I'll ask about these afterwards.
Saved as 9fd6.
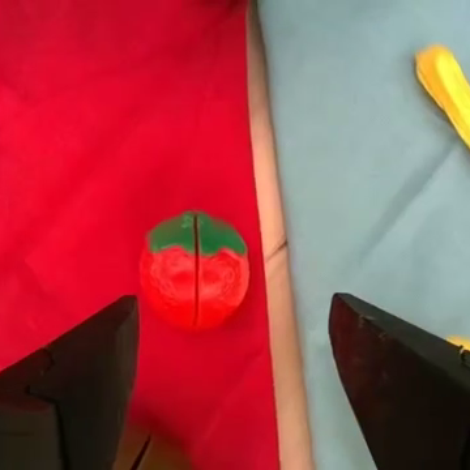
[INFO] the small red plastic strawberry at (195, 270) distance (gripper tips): 0.045 m
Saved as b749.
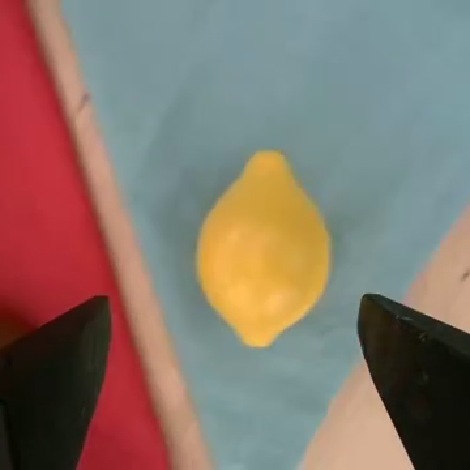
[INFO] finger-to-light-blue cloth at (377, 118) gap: 0.091 m
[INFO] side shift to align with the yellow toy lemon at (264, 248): Right: 0.014 m
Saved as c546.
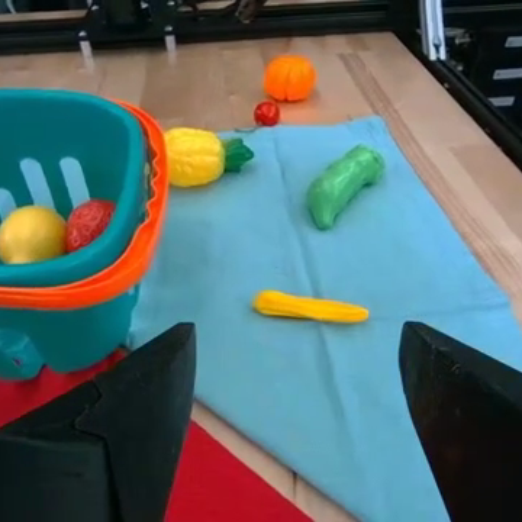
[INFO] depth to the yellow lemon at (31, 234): 0.286 m
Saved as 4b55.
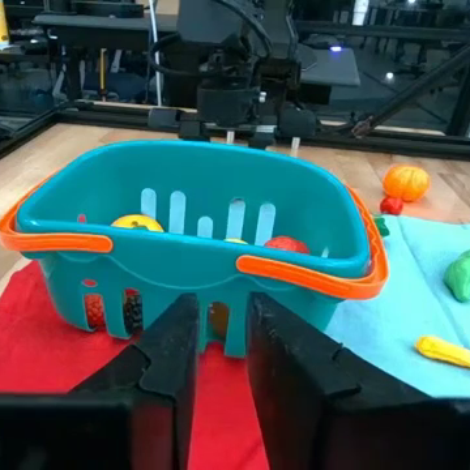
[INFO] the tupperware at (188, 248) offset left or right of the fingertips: Left: 0.009 m
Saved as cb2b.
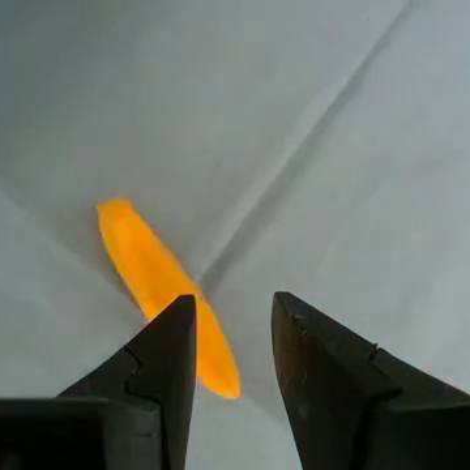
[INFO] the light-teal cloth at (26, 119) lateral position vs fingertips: Left: 0.057 m
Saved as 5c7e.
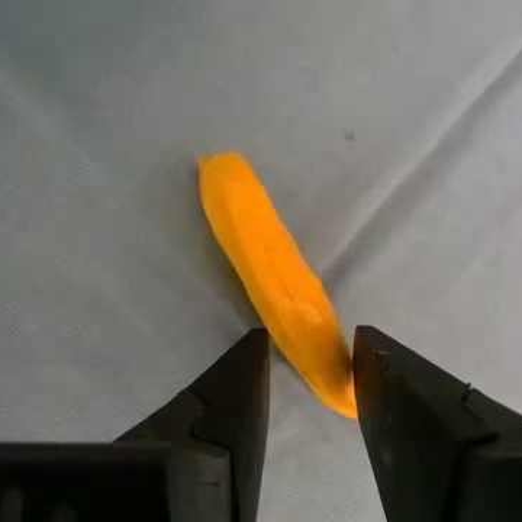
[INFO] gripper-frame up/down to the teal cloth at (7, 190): Up: 0.037 m
